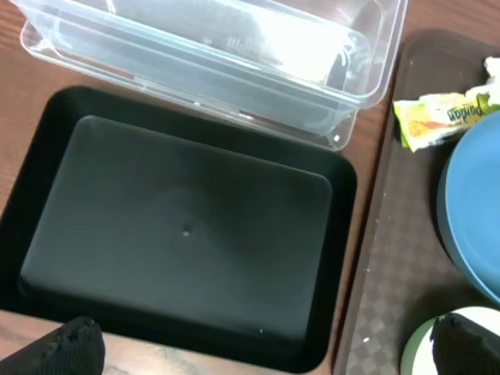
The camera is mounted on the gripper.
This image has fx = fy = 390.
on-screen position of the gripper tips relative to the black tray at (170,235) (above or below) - below
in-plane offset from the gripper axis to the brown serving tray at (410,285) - 5 inches right and 6 inches down
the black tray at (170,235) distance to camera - 14 inches
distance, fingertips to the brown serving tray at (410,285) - 12 inches
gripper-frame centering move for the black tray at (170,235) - 3 inches left and 4 inches down
